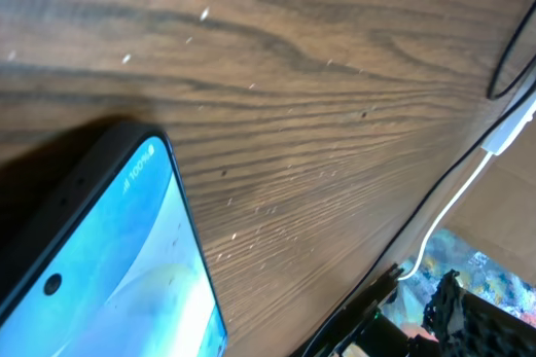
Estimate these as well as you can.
Q: What's the camera depth reading for the phone at <106, 305>?
A: 7.5 centimetres
B: 11.9 centimetres
C: 19.0 centimetres
A: A
Q: left or right for the phone at <106, 305>
A: left
B: right
A: A
